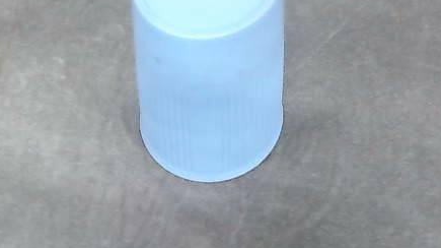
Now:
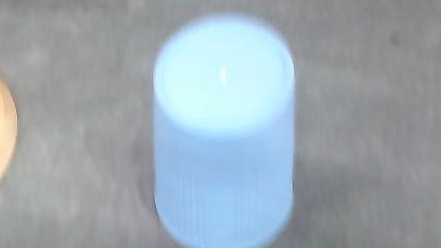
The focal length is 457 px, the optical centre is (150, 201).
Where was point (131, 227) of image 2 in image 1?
[117, 158]
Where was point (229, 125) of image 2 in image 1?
[214, 30]
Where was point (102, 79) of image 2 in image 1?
[82, 5]
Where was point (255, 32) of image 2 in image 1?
out of view
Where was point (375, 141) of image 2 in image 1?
[368, 61]
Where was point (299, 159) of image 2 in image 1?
[290, 82]
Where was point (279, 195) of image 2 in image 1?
[268, 116]
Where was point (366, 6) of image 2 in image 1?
out of view
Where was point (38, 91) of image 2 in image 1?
[13, 20]
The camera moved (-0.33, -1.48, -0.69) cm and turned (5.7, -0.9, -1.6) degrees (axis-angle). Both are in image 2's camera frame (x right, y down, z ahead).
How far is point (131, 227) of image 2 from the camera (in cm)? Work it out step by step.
In image 1: (117, 158)
Lens distortion: small
Corrected for the turn = (117, 158) rotated by (-5.7, 0.9, 1.6) degrees = (125, 203)
Parallax in y = 203 - 227 = -24 px
Pixels from centre = 203 - 201 = 2 px
Depth = (focal length * move down - pixels from centre * move ahead) / parallax = (457 * (-1.48) - 2 * (-0.69)) / (-24) = (-676.36 - (-1.38)) / (-24) = -674.98 / (-24) = 28.1 cm
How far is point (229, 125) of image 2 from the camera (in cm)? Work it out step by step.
In image 1: (214, 30)
Lens distortion: small
Corrected for the turn = (214, 30) rotated by (-5.7, 0.9, 1.6) degrees = (223, 82)
Parallax in y = 82 - 125 = -43 px
Pixels from centre = 82 - 201 = -119 px
Depth = (focal length * move down - pixels from centre * move ahead) / parallax = (457 * (-1.48) - (-119) * (-0.69)) / (-43) = (-676.36 - 82.11) / (-43) = -758.47 / (-43) = 17.6 cm
